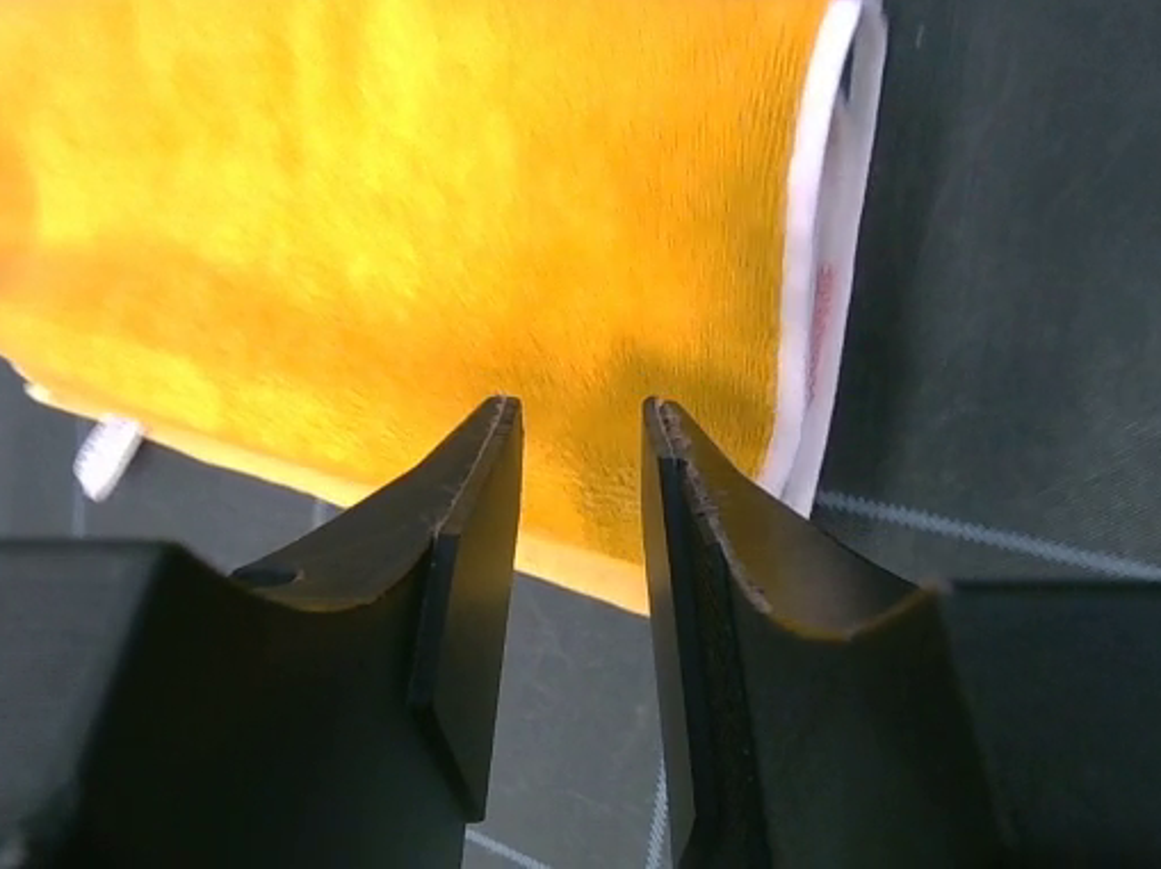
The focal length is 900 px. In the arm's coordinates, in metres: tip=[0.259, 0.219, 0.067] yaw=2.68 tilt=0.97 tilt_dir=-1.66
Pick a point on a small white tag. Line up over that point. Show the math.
Small white tag: pixel (112, 445)
Spot straight below the gripper: (641, 415)
Offset right in the image ≈ -0.186 m
Offset up in the image ≈ -0.021 m
Image right, in the arm's axes = (cos(yaw), sin(yaw)) = (cos(2.68), sin(2.68)) = (-0.895, 0.445)
Image up, in the arm's axes = (-sin(yaw), cos(yaw)) = (-0.445, -0.895)
Move = offset right · image right + offset up · image up = -0.186 · (-0.895, 0.445) + (-0.021) · (-0.445, -0.895) = (0.176, -0.064) m
Target = tip + move = (0.259, 0.219) + (0.176, -0.064) = (0.435, 0.155) m
Distance to move = √(0.176² + (-0.064)²) = 0.187 m
Lined up before moving (within 0.02 m)? 0.187 ≥ 0.02, so no
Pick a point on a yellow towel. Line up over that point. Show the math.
Yellow towel: pixel (299, 206)
Spot straight below the gripper: (641, 415)
Offset right in the image ≈ -0.084 m
Offset up in the image ≈ 0.044 m
Image right, in the arm's axes = (cos(yaw), sin(yaw)) = (cos(2.68), sin(2.68)) = (-0.895, 0.445)
Image up, in the arm's axes = (-sin(yaw), cos(yaw)) = (-0.445, -0.895)
Move = offset right · image right + offset up · image up = -0.084 · (-0.895, 0.445) + 0.044 · (-0.445, -0.895) = (0.056, -0.077) m
Target = tip + move = (0.259, 0.219) + (0.056, -0.077) = (0.315, 0.142) m
Distance to move = √(0.056² + (-0.077)²) = 0.095 m
Lined up before moving (within 0.02 m)? 0.095 ≥ 0.02, so no
